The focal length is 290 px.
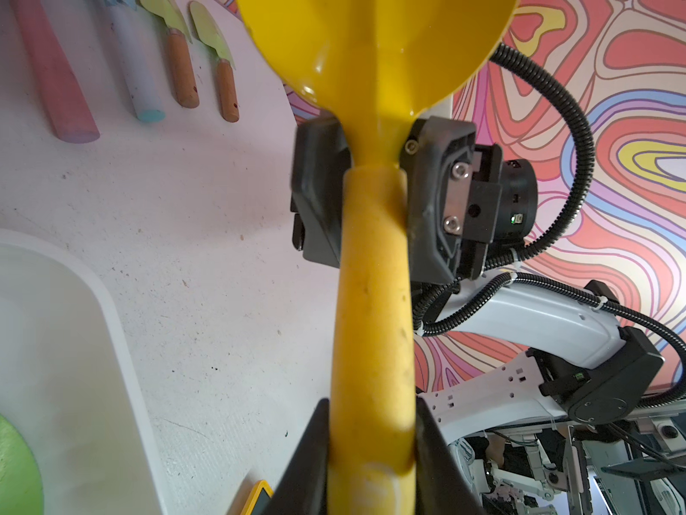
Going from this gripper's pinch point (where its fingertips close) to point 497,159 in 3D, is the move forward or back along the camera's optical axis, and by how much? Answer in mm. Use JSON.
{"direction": "forward", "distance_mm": 42}

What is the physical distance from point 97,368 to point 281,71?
19.1cm

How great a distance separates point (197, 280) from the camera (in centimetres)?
32.1

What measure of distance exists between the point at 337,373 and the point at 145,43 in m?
0.43

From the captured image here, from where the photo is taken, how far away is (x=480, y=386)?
37.8cm

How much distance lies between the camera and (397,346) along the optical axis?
0.07m

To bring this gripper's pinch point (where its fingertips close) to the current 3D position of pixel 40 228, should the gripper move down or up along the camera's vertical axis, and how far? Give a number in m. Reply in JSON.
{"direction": "up", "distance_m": 0.068}

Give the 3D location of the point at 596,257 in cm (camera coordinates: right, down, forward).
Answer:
(52.7, 0.0, 55.1)

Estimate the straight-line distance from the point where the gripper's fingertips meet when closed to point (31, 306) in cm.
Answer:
20.7

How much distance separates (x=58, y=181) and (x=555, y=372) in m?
0.51

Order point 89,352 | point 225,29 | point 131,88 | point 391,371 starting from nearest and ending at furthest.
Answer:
point 391,371, point 89,352, point 131,88, point 225,29

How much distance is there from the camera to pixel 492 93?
0.56 metres

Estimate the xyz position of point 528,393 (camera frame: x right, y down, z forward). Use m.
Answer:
(0.227, 0.155, 0.332)

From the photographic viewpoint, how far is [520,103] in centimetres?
54.6

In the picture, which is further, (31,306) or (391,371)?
(31,306)

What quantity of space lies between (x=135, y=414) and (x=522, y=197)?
10.90 inches

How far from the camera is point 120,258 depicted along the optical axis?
0.857ft

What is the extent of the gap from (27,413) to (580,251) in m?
0.78

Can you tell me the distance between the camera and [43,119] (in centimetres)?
24.1

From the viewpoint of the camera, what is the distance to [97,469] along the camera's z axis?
18.4cm

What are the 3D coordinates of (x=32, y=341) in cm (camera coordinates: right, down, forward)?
(-18.5, 4.7, 19.0)

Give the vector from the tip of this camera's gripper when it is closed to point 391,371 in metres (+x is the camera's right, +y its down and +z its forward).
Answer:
(0.003, -0.024, -0.028)

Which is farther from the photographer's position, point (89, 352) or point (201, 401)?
point (201, 401)

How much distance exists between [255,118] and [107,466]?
463 millimetres

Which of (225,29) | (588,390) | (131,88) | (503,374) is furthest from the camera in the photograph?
(225,29)

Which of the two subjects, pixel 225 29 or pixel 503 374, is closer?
pixel 503 374

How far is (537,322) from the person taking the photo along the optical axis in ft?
0.86
